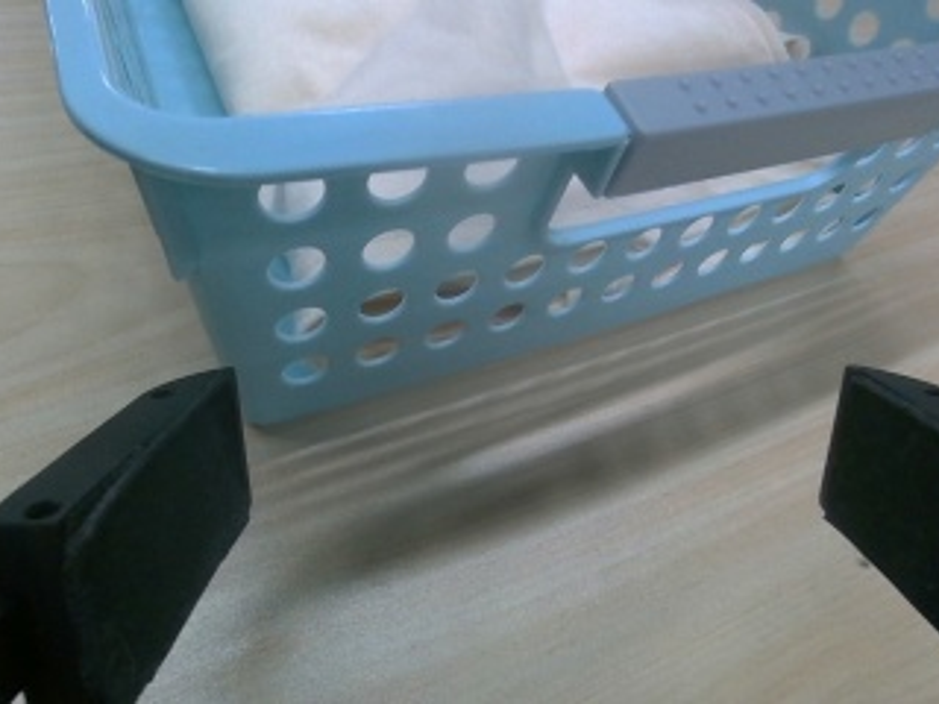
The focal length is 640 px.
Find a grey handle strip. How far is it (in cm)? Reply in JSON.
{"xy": [735, 121], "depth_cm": 9.3}
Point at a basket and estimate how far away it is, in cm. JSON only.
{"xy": [444, 286], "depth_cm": 12.7}
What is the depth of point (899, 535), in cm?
8.0
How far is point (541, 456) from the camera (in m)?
0.15
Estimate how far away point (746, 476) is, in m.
0.16
